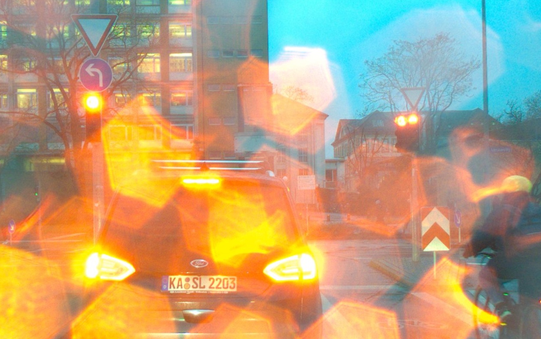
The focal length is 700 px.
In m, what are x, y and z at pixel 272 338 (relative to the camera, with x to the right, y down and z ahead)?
(0.01, 1.07, 4.61)

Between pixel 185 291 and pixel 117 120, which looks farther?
pixel 117 120

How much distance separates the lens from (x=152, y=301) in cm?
459

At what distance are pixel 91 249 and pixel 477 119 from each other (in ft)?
30.5

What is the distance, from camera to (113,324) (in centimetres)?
463

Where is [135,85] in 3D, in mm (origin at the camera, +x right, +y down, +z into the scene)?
(-2454, -1452, 12704)

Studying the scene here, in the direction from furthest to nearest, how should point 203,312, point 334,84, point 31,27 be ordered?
point 334,84
point 31,27
point 203,312

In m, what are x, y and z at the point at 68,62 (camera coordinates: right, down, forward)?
(-3.59, -1.82, 12.40)

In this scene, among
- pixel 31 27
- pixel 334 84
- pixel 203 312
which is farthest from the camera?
pixel 334 84

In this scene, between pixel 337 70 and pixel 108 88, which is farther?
pixel 337 70

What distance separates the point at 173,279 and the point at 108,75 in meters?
8.52

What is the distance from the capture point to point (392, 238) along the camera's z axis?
12.6 meters

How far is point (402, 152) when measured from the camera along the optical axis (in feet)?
41.5

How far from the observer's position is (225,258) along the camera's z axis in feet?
15.4

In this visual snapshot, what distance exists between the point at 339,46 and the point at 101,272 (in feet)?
38.4

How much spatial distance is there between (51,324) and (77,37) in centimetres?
622

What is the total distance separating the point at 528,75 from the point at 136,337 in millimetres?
9626

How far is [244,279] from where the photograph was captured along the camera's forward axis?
184 inches

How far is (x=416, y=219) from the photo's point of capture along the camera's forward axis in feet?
41.3

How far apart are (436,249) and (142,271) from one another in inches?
343

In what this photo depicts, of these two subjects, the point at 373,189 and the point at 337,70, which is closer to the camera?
the point at 373,189

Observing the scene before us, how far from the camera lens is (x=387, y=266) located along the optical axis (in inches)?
496

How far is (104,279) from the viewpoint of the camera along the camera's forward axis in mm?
4647
